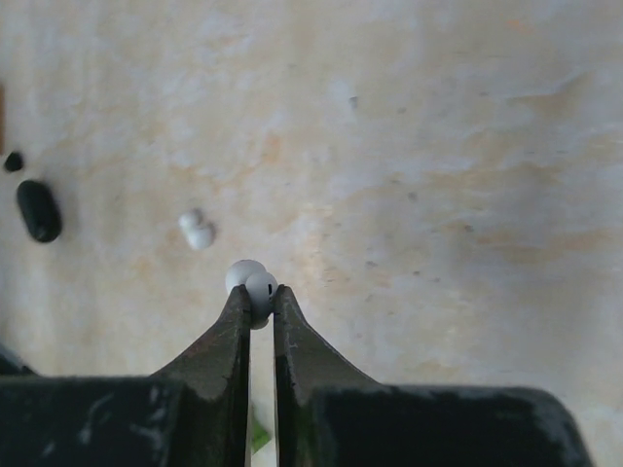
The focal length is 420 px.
### Can you see whether the surface at (148,99) or the surface at (394,187) is farther from the camera?
The surface at (148,99)

### Estimate the real-world distance between the surface at (114,260) and the surface at (230,148).
16.7 centimeters

### If I'm looking through this camera, how far away is the surface at (221,120)?
26.6 centimeters

### From this vantage point, how far off is the surface at (622,21)?
15.8 centimeters

### Compared with the surface at (316,239), is the surface at (114,260) closer to the camera? Answer yes or no.
No

### Estimate how far from the lens the surface at (230,148) is.
26.4 centimeters

### The surface at (221,120) and the surface at (316,239): distance?
10.1 centimeters

### How far is the surface at (394,187) away from the surface at (622,21)?
10.2 centimeters

